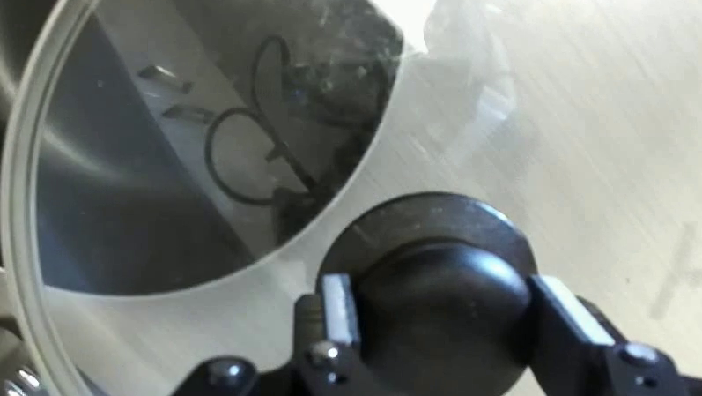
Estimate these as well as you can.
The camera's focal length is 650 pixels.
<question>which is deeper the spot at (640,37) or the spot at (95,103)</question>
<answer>the spot at (640,37)</answer>
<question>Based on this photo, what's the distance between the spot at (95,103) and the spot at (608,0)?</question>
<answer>25.8 centimetres</answer>
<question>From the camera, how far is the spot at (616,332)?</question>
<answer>14.0 centimetres</answer>
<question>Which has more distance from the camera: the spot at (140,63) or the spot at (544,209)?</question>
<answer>the spot at (544,209)</answer>
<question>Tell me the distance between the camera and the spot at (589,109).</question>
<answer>35.4 centimetres</answer>
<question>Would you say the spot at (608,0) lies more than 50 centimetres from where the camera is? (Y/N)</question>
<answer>N</answer>
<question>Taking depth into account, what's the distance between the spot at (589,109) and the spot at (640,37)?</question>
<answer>4.2 centimetres</answer>
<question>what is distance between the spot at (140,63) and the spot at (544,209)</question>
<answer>24.3 centimetres</answer>
